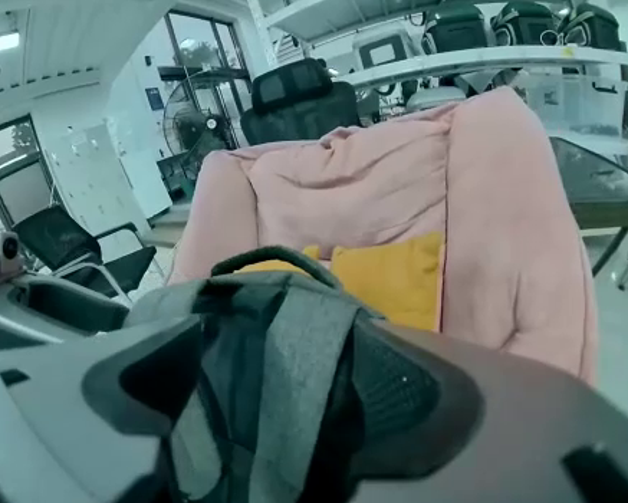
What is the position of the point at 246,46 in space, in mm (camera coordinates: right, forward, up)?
(-1695, 4309, 5776)

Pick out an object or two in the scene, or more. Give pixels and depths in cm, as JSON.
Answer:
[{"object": "cushion", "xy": [394, 276], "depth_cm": 29.6}]

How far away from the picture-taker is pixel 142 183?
2.581 m

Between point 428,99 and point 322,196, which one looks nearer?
point 322,196

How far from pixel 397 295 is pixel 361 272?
2.45 inches

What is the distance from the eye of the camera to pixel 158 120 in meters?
2.958

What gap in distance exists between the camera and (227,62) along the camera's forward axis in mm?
4231

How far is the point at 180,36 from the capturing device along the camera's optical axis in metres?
2.838

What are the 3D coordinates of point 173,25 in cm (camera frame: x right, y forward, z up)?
(-294.3, 257.4, 499.9)

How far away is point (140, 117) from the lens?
261.5 cm

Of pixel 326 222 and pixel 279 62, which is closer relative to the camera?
pixel 326 222

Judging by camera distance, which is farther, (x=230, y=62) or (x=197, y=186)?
(x=230, y=62)

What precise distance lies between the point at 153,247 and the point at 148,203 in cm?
224.0

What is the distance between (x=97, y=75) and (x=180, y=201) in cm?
268.6

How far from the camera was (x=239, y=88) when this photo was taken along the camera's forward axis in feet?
16.146

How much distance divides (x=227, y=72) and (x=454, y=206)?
667.8 centimetres

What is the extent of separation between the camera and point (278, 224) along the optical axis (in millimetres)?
419

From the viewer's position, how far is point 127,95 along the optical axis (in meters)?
2.287
